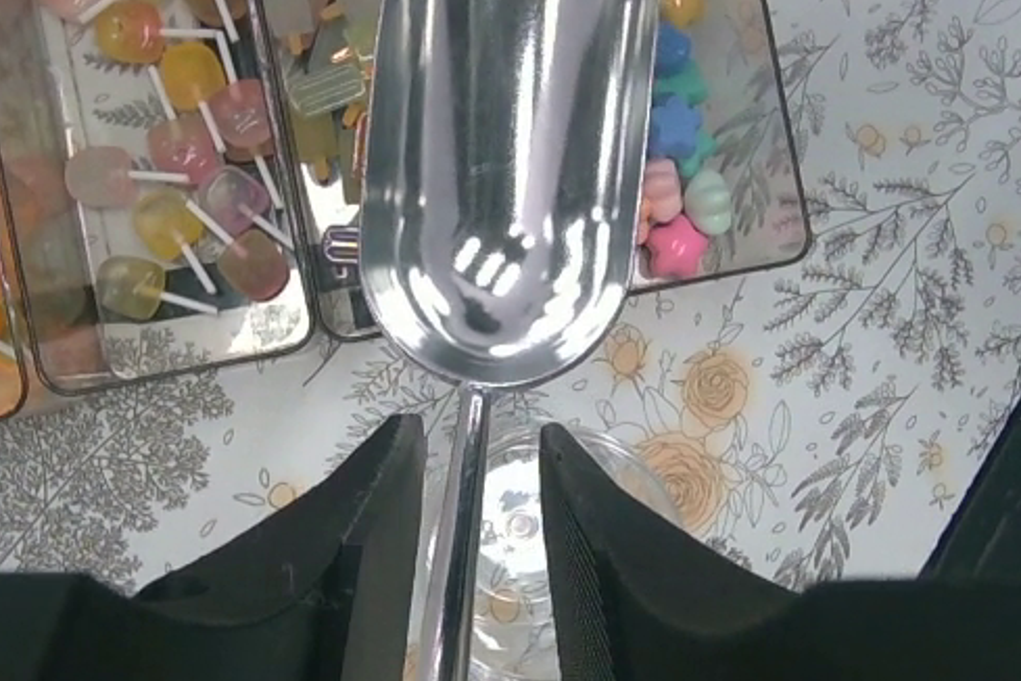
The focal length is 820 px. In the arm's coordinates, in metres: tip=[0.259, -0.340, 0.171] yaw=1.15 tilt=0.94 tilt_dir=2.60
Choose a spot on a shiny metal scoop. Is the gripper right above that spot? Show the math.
Shiny metal scoop: at (510, 88)
Where the gripper would land: (411, 410)
Gap right in the picture ≈ 0.009 m
Gap up in the picture ≈ 0.072 m
Picture right, in the arm's axes = (cos(yaw), sin(yaw)) = (cos(1.15), sin(1.15)) = (0.408, 0.913)
Picture up, in the arm's axes = (-sin(yaw), cos(yaw)) = (-0.913, 0.408)
Move = gap right × picture right + gap up × picture up = 0.009 × (0.408, 0.913) + 0.072 × (-0.913, 0.408) = (-0.062, 0.038) m
Goal = tip + move = (0.259, -0.340) + (-0.062, 0.038) = (0.197, -0.302) m
Distance to move = √((-0.062)² + 0.038²) = 0.073 m
Lined up (within 0.02 m)? 0.073 ≥ 0.02, so no
